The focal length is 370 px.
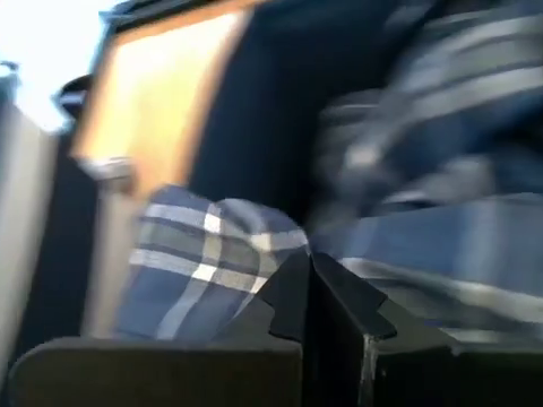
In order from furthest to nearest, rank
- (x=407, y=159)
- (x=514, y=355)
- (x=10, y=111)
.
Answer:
(x=10, y=111) > (x=407, y=159) > (x=514, y=355)

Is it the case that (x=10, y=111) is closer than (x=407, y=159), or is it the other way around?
(x=407, y=159)

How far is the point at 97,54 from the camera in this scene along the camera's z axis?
72.1 cm

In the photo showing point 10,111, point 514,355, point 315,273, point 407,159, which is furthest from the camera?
point 10,111

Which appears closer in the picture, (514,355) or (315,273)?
(514,355)

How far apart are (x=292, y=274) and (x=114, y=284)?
9.05 inches

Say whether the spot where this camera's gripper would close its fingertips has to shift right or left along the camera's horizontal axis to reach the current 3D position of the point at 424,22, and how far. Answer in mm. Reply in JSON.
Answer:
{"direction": "right", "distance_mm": 61}

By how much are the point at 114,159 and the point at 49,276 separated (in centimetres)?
32.7

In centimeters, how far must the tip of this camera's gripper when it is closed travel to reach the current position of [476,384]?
7.6

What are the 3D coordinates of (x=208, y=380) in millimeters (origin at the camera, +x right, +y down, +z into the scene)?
(-6, 18, 37)

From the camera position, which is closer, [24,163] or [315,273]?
[315,273]

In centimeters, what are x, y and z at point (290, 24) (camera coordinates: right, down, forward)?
(0.9, -8.4, 17.2)

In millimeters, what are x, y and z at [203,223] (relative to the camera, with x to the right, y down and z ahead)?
(-24, 7, 128)

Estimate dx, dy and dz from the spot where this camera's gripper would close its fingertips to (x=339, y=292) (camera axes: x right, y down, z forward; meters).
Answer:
(0.006, -0.001, -0.033)

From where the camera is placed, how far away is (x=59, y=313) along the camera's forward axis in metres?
0.212

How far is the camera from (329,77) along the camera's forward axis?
183 millimetres

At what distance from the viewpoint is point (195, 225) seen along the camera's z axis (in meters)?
0.128

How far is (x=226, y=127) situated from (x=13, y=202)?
0.404ft

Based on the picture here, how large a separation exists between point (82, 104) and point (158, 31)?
7.99 inches

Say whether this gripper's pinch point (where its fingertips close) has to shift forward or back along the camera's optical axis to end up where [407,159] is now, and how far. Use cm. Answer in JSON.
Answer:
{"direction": "forward", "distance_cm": 4.1}

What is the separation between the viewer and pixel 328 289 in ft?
0.258

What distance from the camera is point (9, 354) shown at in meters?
0.173

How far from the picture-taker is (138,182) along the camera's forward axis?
506mm

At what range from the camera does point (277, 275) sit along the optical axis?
86 mm

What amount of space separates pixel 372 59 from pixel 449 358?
0.168 metres

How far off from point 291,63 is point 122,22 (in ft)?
2.392

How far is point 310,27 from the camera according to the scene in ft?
0.562
